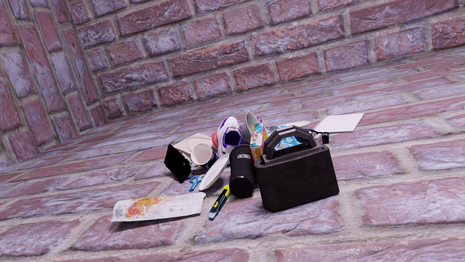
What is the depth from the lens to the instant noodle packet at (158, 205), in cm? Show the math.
Edge pixels: (112, 212), (202, 203)
Physical size across the view ≈ 27.5 cm
Size in the image = √((202 - 112)² + (212 - 203)²) = 90 px
Focal length ≈ 330 px
Distance = focal length × physical size / size in the image = 330 × 27.5 / 90 = 100.8 cm
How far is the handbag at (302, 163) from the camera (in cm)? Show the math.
Edge pixels: (284, 127), (303, 204)
Physical size across the view ≈ 21.1 cm
Size in the image = √((303 - 284)² + (204 - 127)²) = 79 px
Distance = focal length × physical size / size in the image = 330 × 21.1 / 79 = 88.1 cm
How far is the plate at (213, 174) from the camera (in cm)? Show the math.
Edge pixels: (229, 153), (199, 190)
Physical size across the view ≈ 16.0 cm
Size in the image = √((229 - 199)² + (190 - 153)²) = 48 px
Distance = focal length × physical size / size in the image = 330 × 16.0 / 48 = 110.0 cm
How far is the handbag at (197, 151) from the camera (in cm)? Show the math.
Edge pixels: (178, 142), (209, 168)
Physical size across the view ≈ 17.6 cm
Size in the image = √((209 - 178)² + (168 - 142)²) = 40 px
Distance = focal length × physical size / size in the image = 330 × 17.6 / 40 = 145.2 cm
